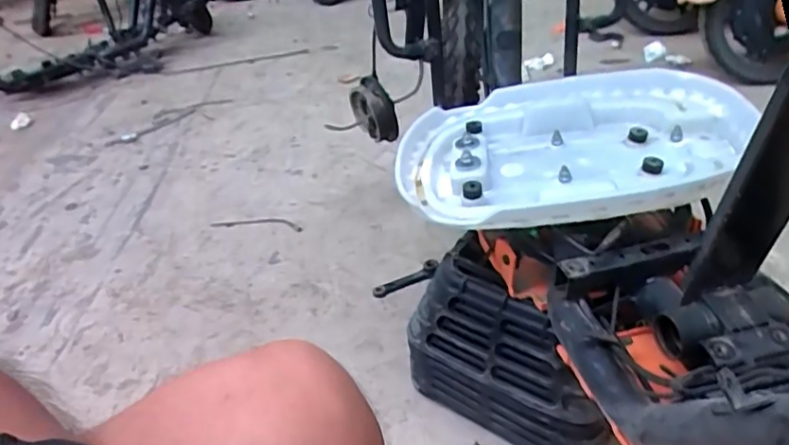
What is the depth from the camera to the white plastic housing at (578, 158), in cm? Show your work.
Edges: (394, 169), (755, 128)
Real span parallel to the image plane ≈ 39.5 cm
Apparent span = √((755 - 394)² + (169 - 128)²) = 363 px
Focal length ≈ 580 px
Depth = focal length · real span / apparent span = 580 · 39.5 / 363 = 63.1 cm
